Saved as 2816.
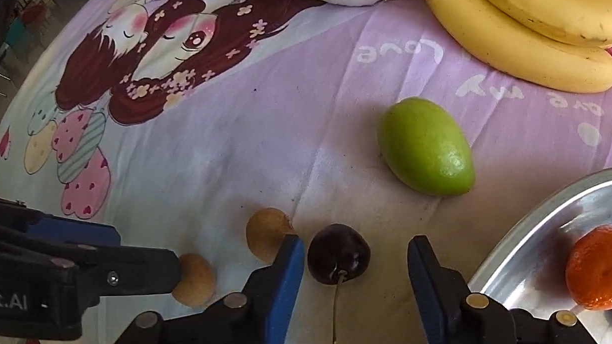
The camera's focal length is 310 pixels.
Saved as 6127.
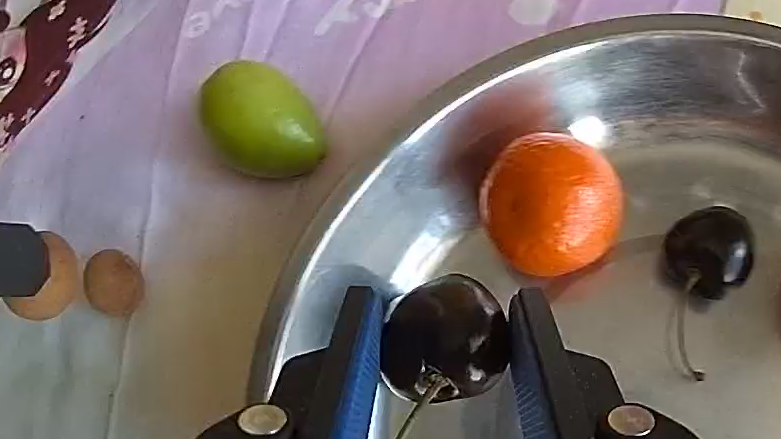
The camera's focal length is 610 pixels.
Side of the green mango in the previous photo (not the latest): right.
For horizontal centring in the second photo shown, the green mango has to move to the right.
